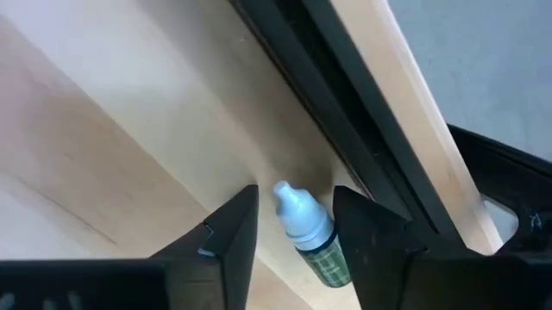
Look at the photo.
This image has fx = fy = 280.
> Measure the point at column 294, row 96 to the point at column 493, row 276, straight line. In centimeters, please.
7.3 cm
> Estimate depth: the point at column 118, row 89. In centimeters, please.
8.6 cm
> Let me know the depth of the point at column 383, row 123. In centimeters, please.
8.9 cm
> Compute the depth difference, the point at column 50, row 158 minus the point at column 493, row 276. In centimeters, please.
4.9 cm
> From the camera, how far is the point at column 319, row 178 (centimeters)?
11.2 cm
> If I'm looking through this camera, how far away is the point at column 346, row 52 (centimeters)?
7.9 cm
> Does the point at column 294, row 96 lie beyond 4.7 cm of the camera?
yes
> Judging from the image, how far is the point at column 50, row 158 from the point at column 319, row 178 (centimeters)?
9.3 cm
